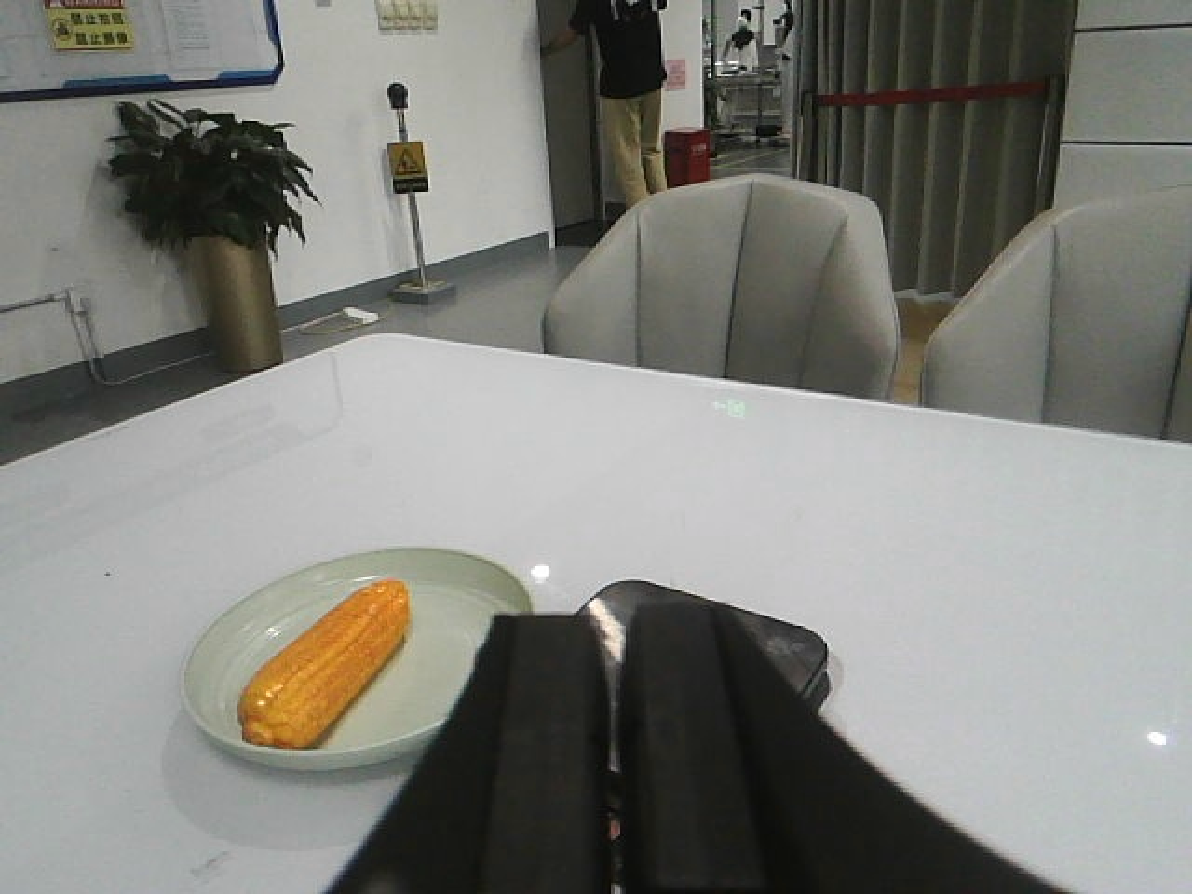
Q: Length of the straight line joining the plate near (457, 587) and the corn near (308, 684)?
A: 14.4 centimeters.
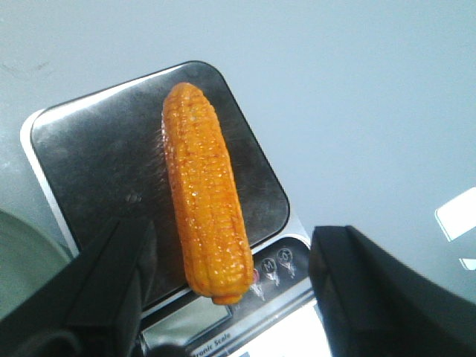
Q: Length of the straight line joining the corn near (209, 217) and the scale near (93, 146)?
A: 9.2 centimeters.
